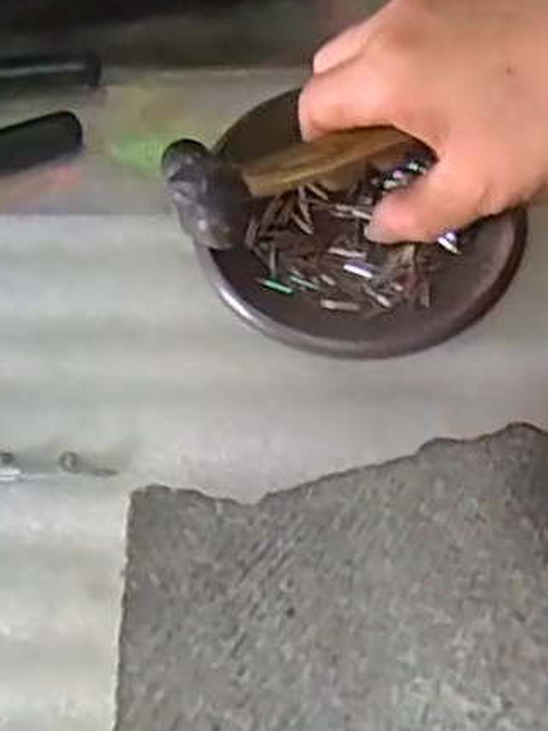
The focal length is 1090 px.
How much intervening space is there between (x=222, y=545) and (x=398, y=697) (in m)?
0.057

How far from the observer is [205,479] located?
0.353 m

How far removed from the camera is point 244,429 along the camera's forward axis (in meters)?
0.359

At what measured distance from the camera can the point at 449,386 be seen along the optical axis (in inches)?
14.14

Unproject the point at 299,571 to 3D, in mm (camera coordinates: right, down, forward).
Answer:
(7, 51, 286)

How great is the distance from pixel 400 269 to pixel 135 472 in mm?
112

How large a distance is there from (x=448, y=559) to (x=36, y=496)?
0.453ft

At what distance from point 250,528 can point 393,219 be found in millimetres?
108

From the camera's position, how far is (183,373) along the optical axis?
0.370m

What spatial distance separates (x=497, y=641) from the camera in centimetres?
27.8

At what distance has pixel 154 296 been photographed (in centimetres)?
38.2

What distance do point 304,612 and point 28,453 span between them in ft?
0.407

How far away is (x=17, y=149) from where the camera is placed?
1.327 feet

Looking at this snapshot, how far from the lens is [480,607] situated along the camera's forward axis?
28.1 cm

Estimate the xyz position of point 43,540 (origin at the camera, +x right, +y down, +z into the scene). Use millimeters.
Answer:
(-71, 53, 351)

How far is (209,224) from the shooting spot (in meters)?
0.323

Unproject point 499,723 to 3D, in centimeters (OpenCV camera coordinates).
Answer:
(5.4, 8.5, 27.0)
